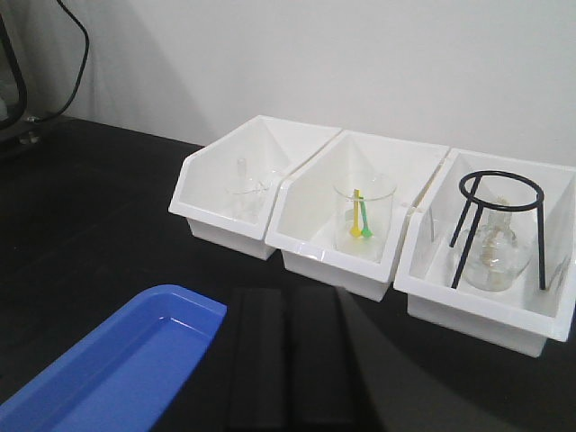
1. How much farther away does the spot at (x=10, y=22) sit than the spot at (x=448, y=304)?
52.0 cm
2. How much farther away does the spot at (x=47, y=146) sit than the spot at (x=114, y=241)?
31.4 cm
3. How much farther away does the spot at (x=481, y=29) sit than the spot at (x=193, y=333)?
8.7 cm
